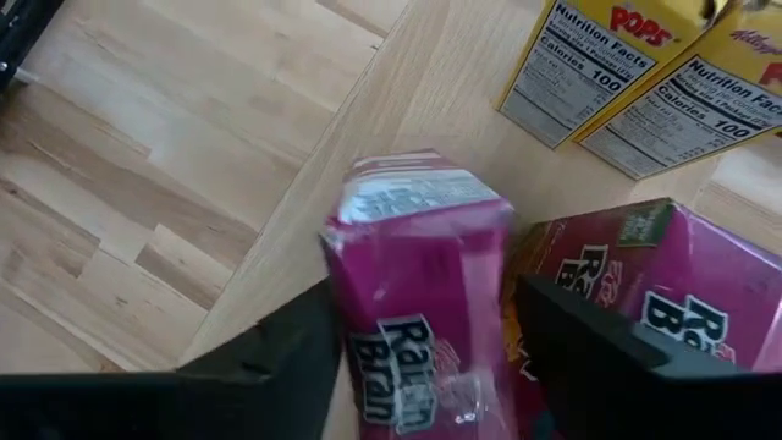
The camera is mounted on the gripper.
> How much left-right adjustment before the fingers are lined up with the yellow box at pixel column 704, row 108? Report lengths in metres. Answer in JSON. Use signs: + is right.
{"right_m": 0.093}
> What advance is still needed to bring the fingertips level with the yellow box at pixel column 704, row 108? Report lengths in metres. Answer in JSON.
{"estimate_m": 0.042}
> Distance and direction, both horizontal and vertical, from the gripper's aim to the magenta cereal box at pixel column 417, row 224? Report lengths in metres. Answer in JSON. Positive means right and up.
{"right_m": -0.006, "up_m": 0.025}
